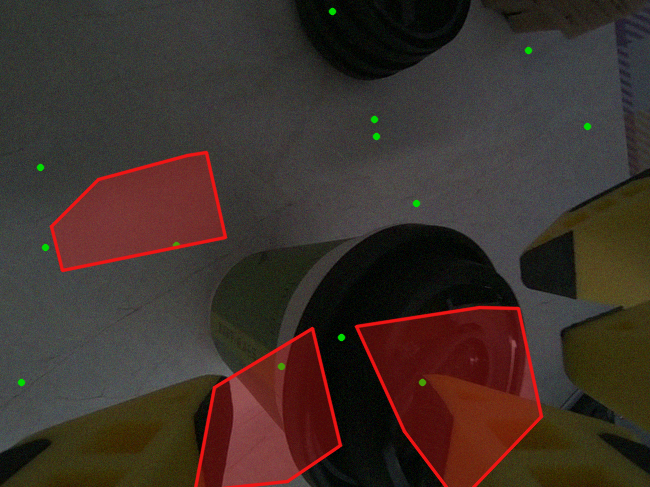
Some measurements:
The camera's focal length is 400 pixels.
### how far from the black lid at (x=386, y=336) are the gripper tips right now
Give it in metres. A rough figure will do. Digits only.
0.02

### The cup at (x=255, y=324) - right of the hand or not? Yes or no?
no

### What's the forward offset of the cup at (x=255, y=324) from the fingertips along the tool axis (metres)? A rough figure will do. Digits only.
0.04

